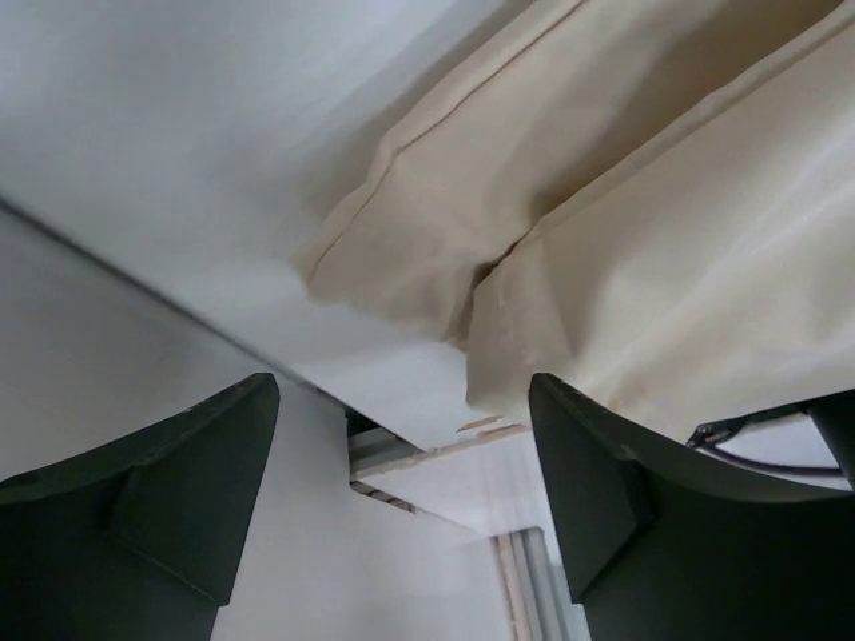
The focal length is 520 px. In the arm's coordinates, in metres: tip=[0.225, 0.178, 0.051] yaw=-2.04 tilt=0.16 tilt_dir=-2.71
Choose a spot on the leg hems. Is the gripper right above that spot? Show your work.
Leg hems: pixel (401, 247)
Going straight down, the gripper lands at: (388, 285)
Gap right in the picture ≈ 0.005 m
Gap up in the picture ≈ 0.014 m
Picture right, in the arm's axes = (cos(yaw), sin(yaw)) = (cos(-2.04), sin(-2.04)) = (-0.452, -0.892)
Picture up, in the arm's axes = (-sin(yaw), cos(yaw)) = (0.892, -0.452)
Move = gap right × picture right + gap up × picture up = 0.005 × (-0.452, -0.892) + 0.014 × (0.892, -0.452) = (0.010, -0.011) m
New position = tip + move = (0.225, 0.178) + (0.010, -0.011) = (0.235, 0.167) m
Distance to move = √(0.010² + (-0.011)²) = 0.015 m
Lined up (within 0.02 m)? 0.015 < 0.02, so yes
